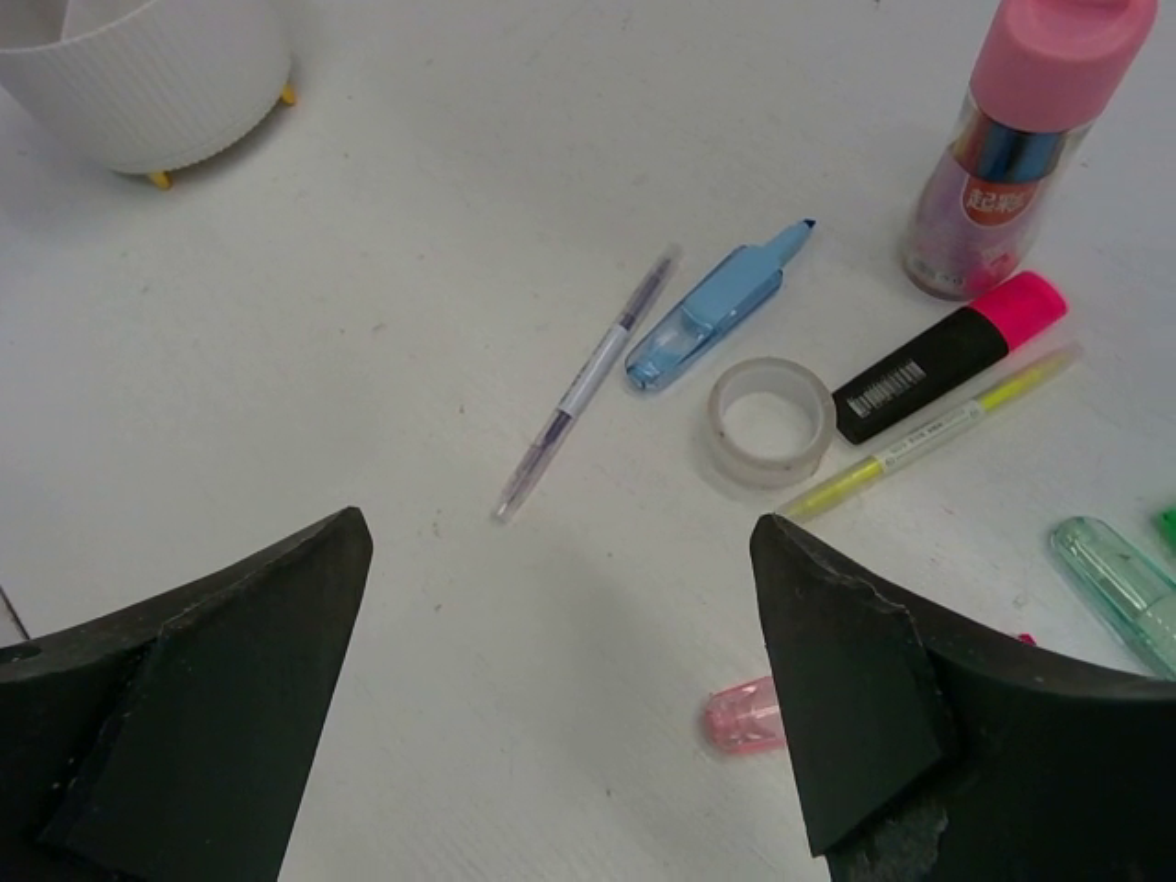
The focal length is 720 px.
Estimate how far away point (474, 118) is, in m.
0.41
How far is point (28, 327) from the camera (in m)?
0.39
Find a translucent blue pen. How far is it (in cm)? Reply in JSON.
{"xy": [610, 348], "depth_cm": 32.4}
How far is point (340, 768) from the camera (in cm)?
26.9
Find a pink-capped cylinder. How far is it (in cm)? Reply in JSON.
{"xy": [1055, 59], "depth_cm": 20.8}
